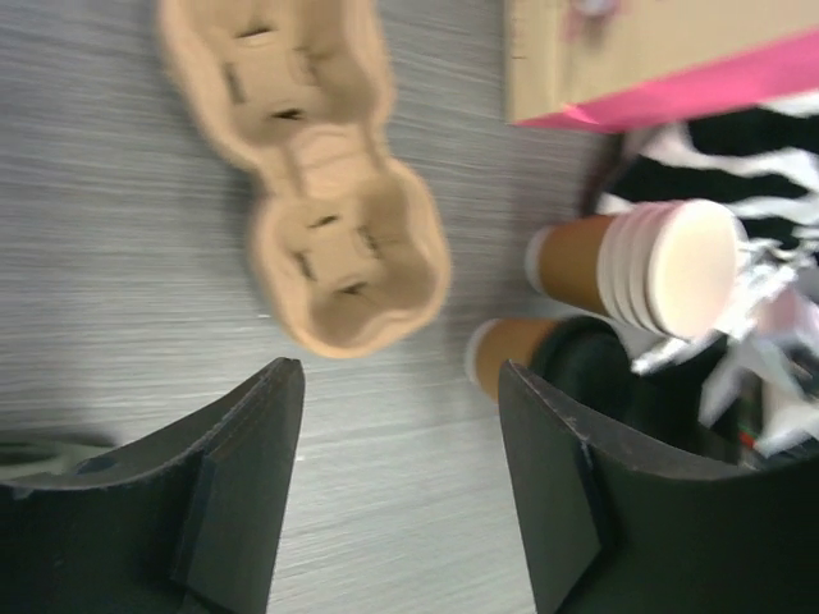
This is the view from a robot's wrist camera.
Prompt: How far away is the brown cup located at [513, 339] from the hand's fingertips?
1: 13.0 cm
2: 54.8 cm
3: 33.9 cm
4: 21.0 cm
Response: 4

